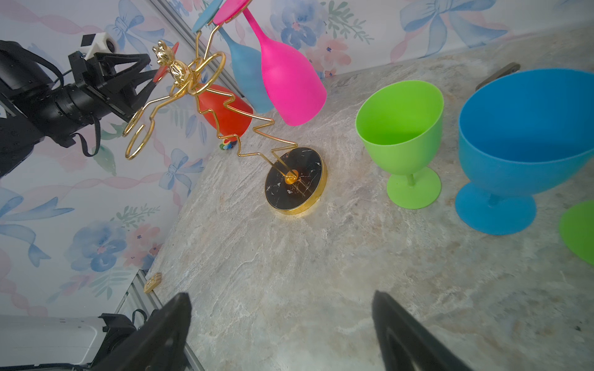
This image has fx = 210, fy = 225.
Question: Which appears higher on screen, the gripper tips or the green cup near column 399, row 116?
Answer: the green cup near column 399, row 116

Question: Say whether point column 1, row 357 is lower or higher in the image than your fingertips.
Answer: lower

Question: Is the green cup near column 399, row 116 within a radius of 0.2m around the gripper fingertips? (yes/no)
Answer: no

